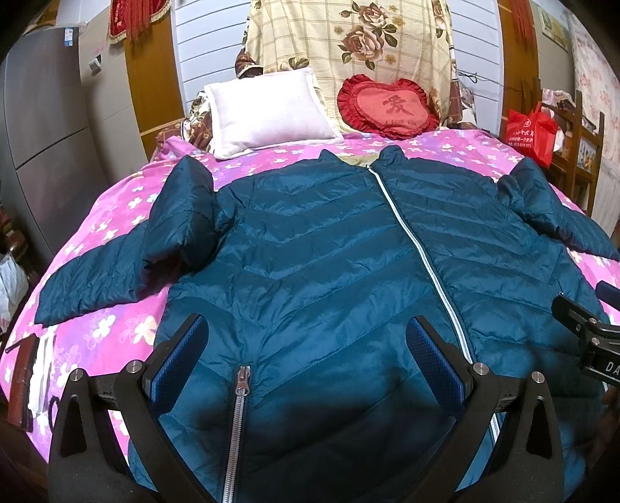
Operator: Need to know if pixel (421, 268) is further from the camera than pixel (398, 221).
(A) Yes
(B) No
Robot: (B) No
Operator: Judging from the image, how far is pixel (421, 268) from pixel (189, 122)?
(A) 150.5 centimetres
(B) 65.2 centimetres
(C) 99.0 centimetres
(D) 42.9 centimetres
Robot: (C) 99.0 centimetres
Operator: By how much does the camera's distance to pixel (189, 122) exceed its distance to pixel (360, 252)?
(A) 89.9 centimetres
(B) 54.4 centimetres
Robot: (B) 54.4 centimetres
